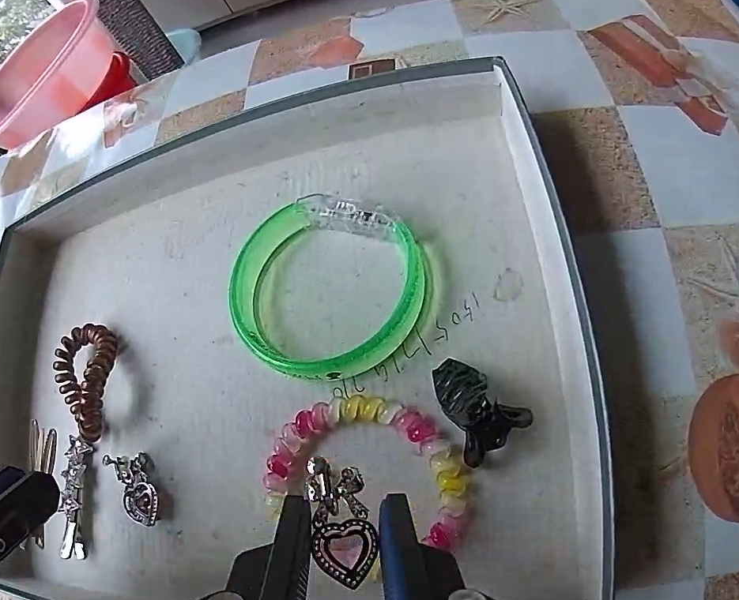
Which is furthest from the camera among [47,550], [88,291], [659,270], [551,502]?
[88,291]

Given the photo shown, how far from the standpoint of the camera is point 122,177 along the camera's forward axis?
8.94 inches

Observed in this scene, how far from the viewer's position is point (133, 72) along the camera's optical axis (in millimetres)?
902

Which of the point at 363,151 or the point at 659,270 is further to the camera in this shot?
the point at 363,151

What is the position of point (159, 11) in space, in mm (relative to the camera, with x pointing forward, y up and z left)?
(1144, 877, 578)

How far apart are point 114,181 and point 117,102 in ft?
0.47

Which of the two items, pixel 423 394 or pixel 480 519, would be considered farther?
pixel 423 394

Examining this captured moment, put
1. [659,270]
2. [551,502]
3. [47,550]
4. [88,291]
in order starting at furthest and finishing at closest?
[88,291] → [47,550] → [659,270] → [551,502]

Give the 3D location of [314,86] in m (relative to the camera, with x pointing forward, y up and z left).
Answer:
(0.254, 0.121, 0.029)

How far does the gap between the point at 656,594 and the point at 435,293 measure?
0.454 feet

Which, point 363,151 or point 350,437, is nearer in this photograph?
point 350,437

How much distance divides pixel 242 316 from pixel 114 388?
8.2cm

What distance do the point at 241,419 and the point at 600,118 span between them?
8.15 inches

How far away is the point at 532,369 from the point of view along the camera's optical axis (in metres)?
0.16

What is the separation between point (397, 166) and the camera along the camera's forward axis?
0.21m

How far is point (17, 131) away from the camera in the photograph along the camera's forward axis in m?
0.69

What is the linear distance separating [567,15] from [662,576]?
0.28 metres

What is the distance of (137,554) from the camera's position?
17.3cm

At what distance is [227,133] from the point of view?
0.21 meters

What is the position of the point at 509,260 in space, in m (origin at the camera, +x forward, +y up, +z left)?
(0.182, 0.016, -0.053)

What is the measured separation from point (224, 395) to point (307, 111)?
0.426 feet

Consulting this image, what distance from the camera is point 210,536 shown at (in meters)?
0.17

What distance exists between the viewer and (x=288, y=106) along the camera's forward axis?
0.20 m
